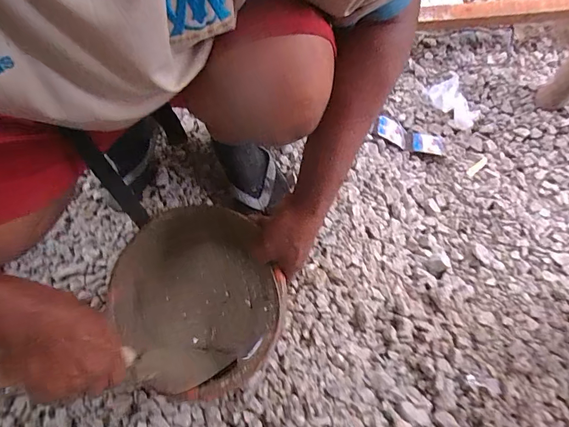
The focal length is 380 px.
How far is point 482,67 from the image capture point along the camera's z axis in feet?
3.814

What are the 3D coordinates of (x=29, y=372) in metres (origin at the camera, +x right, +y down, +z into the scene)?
(-0.224, 0.140, 0.319)

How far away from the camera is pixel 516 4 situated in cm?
115.6

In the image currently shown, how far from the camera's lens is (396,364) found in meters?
0.745

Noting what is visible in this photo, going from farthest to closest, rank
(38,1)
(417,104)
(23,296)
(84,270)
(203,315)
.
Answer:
(417,104) → (84,270) → (203,315) → (23,296) → (38,1)

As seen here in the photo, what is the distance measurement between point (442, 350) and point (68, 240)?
32.44 inches

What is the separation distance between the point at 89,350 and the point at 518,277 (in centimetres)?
90.5

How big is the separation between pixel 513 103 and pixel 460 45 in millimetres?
259

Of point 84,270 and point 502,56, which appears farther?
point 502,56

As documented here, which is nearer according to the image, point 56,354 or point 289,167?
point 56,354

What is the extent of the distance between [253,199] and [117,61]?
471 millimetres

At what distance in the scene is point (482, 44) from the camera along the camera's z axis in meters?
1.204

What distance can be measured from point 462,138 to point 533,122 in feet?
0.611

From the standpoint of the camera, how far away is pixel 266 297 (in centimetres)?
55.5

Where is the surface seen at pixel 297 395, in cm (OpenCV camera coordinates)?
(1.9, 28.6, 60.1)

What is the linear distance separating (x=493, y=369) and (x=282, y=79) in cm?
77.5

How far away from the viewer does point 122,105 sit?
12.39 inches

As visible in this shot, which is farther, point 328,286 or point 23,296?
point 328,286

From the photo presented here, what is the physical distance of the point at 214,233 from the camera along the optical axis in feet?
1.933

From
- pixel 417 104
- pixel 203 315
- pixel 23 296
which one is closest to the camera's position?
pixel 23 296

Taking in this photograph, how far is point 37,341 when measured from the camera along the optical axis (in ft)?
1.071

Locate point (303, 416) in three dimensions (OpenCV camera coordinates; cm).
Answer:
(2.8, 31.4, 59.0)

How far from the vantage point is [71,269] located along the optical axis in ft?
2.501
